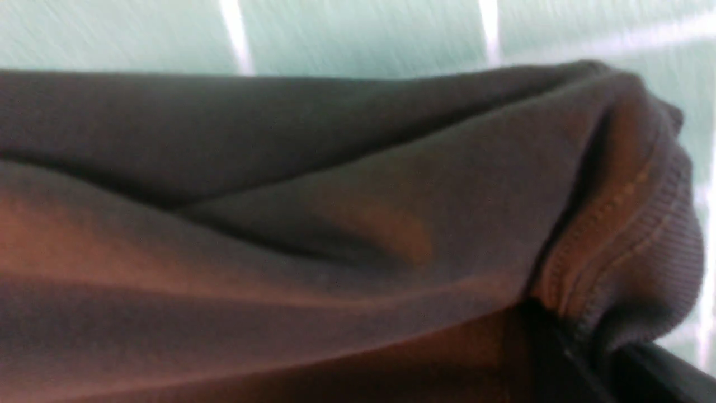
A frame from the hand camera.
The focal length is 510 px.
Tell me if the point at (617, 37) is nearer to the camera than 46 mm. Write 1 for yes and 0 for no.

0

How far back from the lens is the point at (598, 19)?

97 mm

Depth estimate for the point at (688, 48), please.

99 mm

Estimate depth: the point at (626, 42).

99 mm

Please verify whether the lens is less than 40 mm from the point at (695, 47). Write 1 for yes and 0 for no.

0

